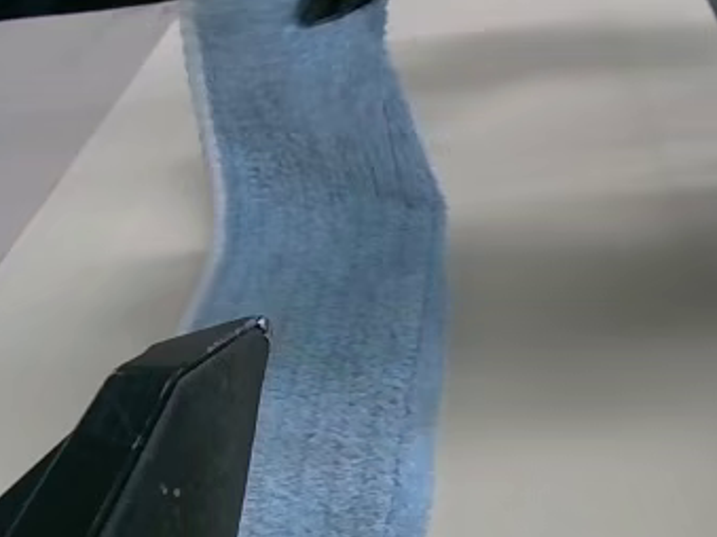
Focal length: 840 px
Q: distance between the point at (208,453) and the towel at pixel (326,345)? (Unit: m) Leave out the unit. 0.25
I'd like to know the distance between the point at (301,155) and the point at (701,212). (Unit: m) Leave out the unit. 0.19
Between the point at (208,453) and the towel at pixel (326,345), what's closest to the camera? point at (208,453)
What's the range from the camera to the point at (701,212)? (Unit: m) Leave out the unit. 0.36
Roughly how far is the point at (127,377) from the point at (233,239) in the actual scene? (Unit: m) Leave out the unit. 0.32
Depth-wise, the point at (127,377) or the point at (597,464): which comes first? point at (127,377)
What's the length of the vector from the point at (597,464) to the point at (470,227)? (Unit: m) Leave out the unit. 0.14
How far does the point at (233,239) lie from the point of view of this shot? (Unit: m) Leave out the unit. 0.40
